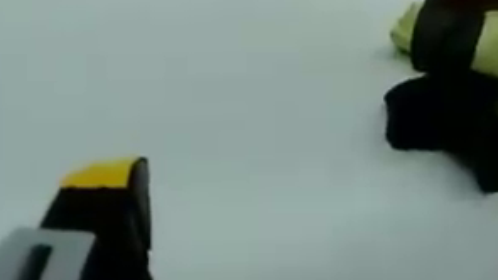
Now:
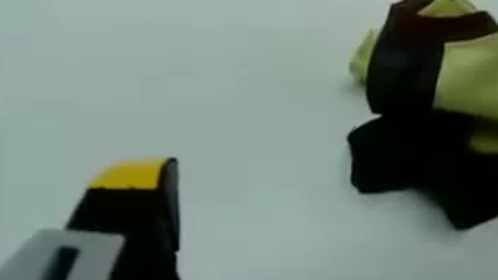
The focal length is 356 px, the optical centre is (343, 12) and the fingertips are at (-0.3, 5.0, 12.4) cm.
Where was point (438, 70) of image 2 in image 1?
[478, 35]
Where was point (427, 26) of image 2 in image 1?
out of view
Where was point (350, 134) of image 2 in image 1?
[387, 92]
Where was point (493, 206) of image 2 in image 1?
out of view
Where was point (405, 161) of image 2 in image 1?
[438, 122]
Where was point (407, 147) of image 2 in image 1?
[440, 110]
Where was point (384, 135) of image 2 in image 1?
[420, 97]
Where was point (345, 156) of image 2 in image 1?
[379, 114]
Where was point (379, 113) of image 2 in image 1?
[422, 72]
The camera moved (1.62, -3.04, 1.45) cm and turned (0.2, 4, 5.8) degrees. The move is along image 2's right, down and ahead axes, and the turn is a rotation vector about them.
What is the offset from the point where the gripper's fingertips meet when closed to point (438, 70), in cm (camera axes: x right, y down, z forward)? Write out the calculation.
Same point in image 1: (478, 35)
Lens distortion: small
Without the rotation = (478, 35) rotated by (-0.2, -4, -5.8) degrees = (452, 23)
Shift in y = 23 − 70 = -47 px
Pixels from centre = 23 − 12 = 11 px
Depth = (focal length × move down − pixels from centre × move ahead) / shift = (356 × (-3.04) − 11 × 1.45) / (-47) = (-1082.24 − 15.95) / (-47) = -1098.19 / (-47) = 23.4 cm
Right of the camera ≈ 6.4 cm
Down from the camera ≈ 3.9 cm
From the fingertips = (right, down, depth) − fingertips = (6.4, 3.9, 23.4) − (-0.3, 5.0, 12.4) = (6.7, -1.1, 11.0) cm
Between the fingers? no
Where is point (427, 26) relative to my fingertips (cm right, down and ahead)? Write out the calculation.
Same point in image 1: out of view, so can't triangulate
Depth by eye ≈ 24.8 cm
Right of the camera ≈ 6.0 cm
Down from the camera ≈ 0.9 cm
From the fingertips = (right, down, depth) − fingertips = (6.0, 0.9, 24.8) − (-0.3, 5.0, 12.4) = (6.3, -4.1, 12.4) cm
Between the fingers? no
